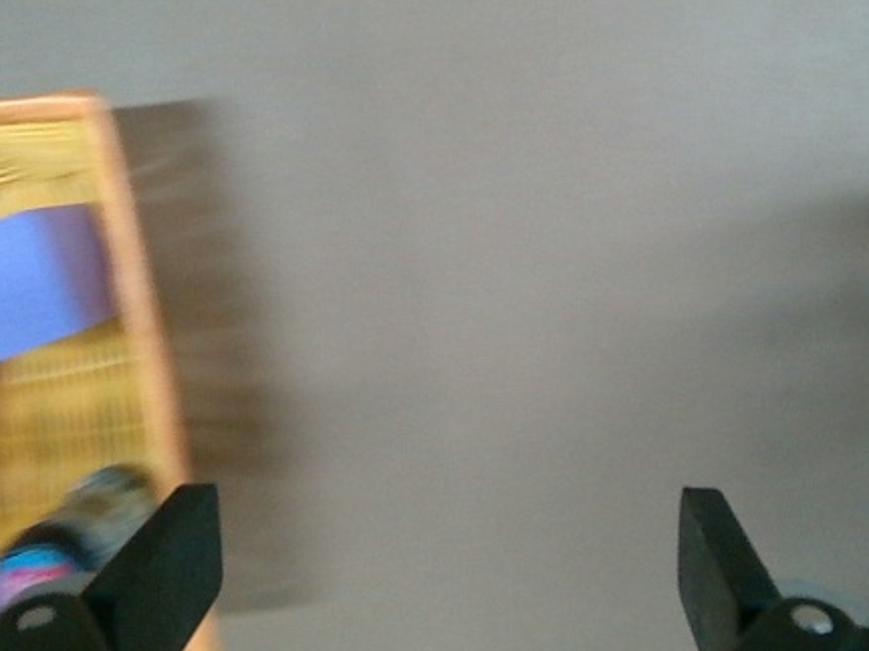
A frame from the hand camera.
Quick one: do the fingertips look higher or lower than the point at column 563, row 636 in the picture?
Higher.

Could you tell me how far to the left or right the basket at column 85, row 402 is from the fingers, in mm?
212 millimeters to the left.

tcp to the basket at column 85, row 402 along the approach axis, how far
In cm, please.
~25.0 centimeters.

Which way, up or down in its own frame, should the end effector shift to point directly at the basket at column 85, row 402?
Down.

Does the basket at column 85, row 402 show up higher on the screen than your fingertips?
Yes.

